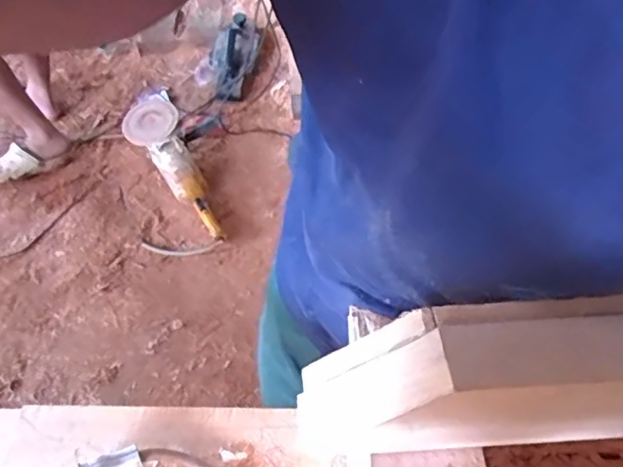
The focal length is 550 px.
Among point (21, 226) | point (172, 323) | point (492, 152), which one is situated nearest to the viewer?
point (492, 152)

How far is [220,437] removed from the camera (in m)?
0.415

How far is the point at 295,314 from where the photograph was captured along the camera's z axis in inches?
21.72

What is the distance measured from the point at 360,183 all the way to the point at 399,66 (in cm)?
9.3

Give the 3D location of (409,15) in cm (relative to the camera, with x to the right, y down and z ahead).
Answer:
(3.6, -8.0, 20.4)

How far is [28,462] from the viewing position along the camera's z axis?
40.7cm

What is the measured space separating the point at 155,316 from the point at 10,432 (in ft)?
3.519

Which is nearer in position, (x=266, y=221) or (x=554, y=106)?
(x=554, y=106)

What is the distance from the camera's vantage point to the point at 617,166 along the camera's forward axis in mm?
184

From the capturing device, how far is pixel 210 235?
1.668m

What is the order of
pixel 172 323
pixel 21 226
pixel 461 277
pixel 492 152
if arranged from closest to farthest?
1. pixel 492 152
2. pixel 461 277
3. pixel 172 323
4. pixel 21 226

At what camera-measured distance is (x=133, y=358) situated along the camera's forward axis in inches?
55.13

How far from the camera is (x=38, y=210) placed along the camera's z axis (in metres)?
1.750

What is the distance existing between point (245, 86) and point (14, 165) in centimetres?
84.4

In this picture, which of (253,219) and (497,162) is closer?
(497,162)

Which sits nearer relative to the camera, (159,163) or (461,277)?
(461,277)

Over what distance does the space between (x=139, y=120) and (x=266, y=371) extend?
128.7cm

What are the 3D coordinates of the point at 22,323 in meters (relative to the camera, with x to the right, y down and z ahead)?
(-0.786, 0.244, 1.485)

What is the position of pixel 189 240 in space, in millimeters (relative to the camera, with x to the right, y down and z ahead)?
(-368, 22, 1656)

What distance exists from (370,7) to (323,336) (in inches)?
14.24

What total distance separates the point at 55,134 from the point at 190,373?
2.916ft

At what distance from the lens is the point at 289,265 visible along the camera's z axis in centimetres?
52.9

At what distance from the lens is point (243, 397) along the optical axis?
4.417 ft
